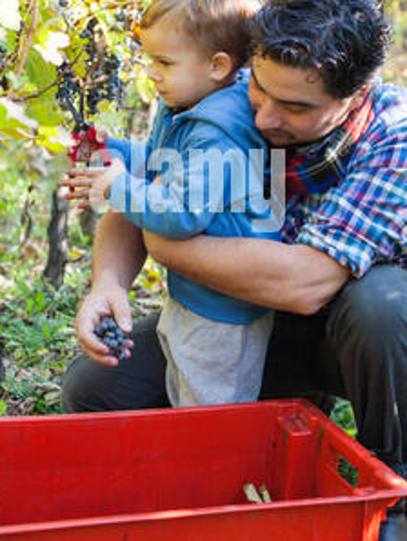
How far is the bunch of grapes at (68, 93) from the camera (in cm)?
225.8
